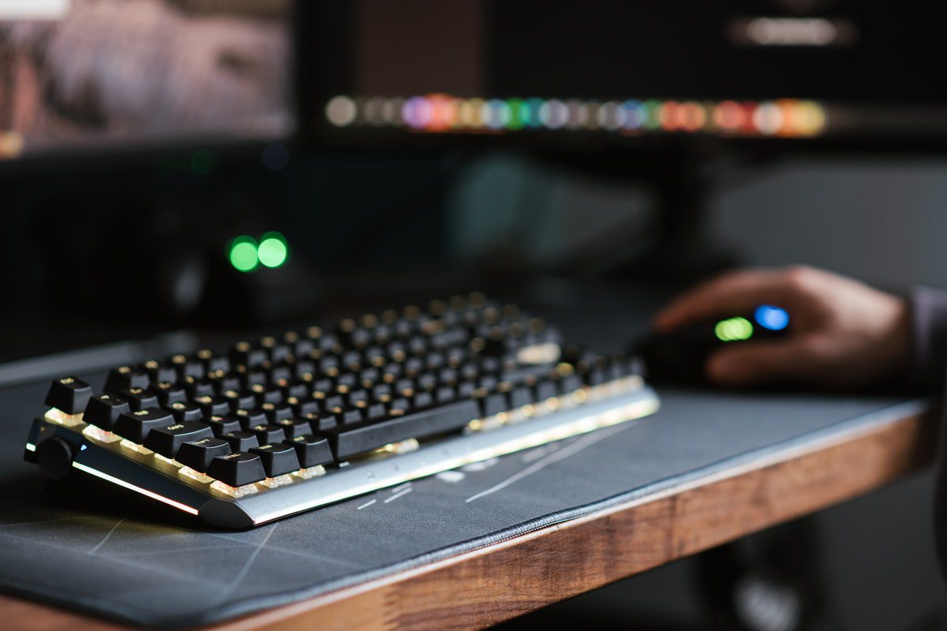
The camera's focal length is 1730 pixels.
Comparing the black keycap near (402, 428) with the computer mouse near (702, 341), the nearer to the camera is the black keycap.
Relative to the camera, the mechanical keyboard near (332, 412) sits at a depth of 0.950 m.
